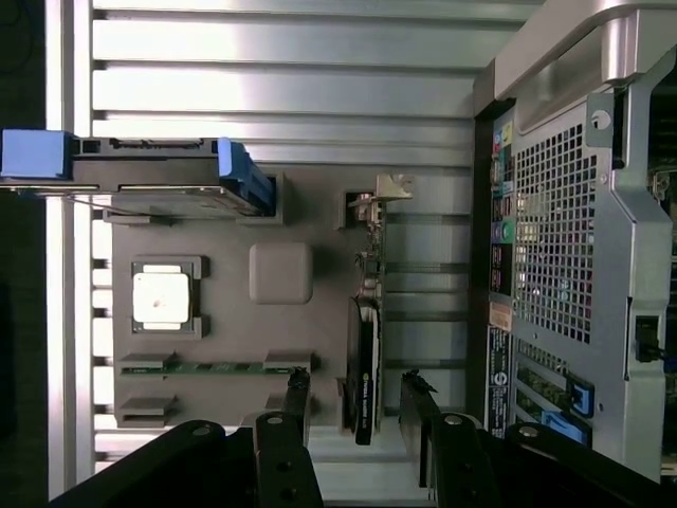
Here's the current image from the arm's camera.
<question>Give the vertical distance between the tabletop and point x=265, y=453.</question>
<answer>roughly 25.3 centimetres</answer>
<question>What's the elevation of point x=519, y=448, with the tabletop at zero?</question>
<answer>roughly 24.7 centimetres</answer>
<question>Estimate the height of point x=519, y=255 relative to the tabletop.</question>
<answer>roughly 6.5 centimetres</answer>
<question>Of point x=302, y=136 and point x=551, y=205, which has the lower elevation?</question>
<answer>point x=302, y=136</answer>
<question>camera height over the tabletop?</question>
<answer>roughly 33.9 centimetres</answer>
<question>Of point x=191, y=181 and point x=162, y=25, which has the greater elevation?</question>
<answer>point x=191, y=181</answer>
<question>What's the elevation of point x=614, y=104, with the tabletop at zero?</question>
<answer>roughly 15.1 centimetres</answer>
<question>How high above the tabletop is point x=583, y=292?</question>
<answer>roughly 13.6 centimetres</answer>
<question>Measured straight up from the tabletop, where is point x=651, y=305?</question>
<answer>roughly 16.9 centimetres</answer>
